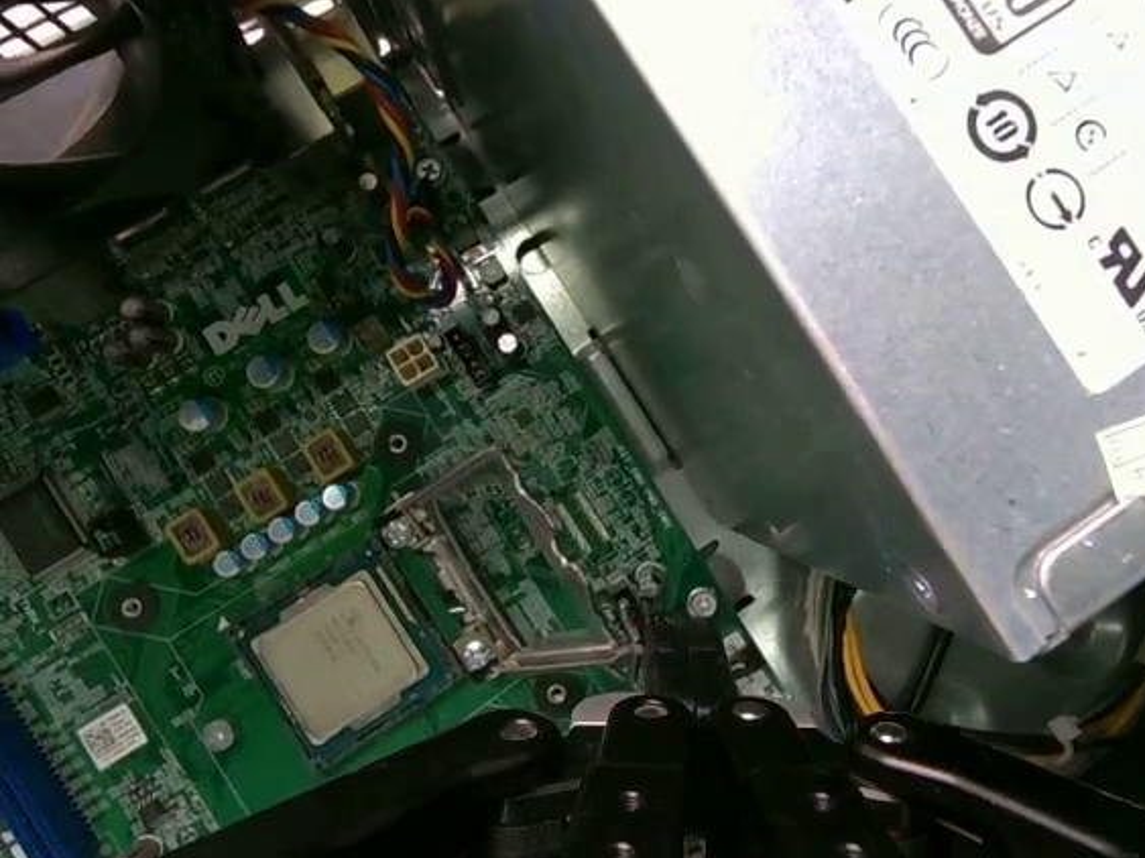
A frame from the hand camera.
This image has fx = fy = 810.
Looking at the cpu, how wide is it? 3.2 cm
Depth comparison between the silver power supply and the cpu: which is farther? the cpu
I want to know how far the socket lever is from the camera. 20.5 cm
